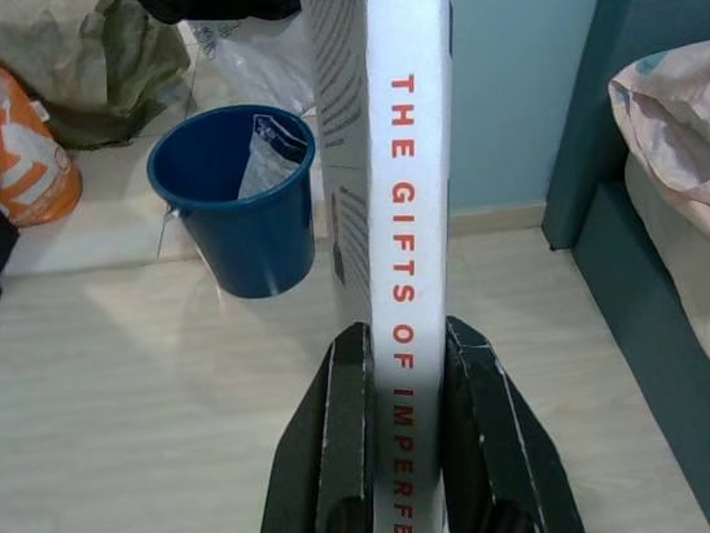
Query: Which is farther out, the book located at x=397, y=205 or the point at x=178, y=127?
Result: point at x=178, y=127
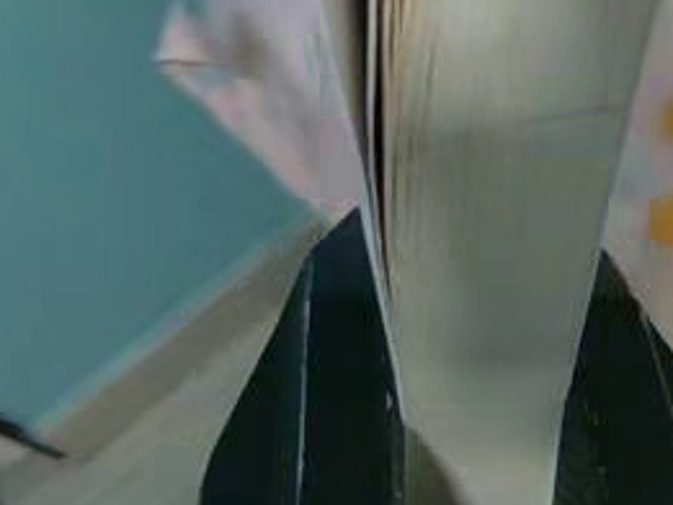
Query: Which is farther out, the point at x=359, y=325 or the point at x=83, y=145?
Result: point at x=83, y=145
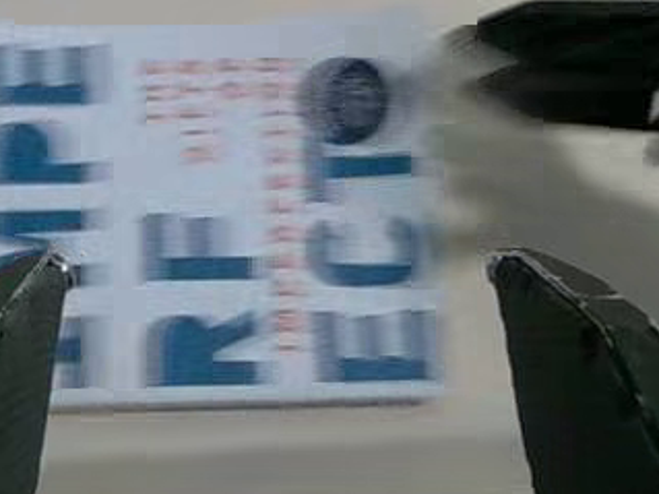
Query: Which is farther out, the point at x=54, y=273 or the book located at x=174, y=201?
Result: book located at x=174, y=201
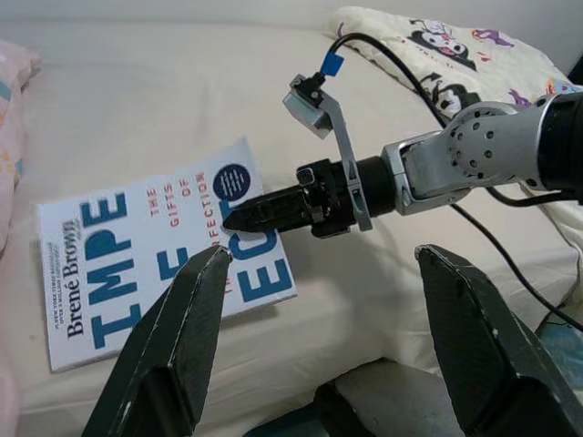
Query: Which is farther out, the cartoon-print pillow located at x=455, y=55 or the book located at x=138, y=264?
Result: cartoon-print pillow
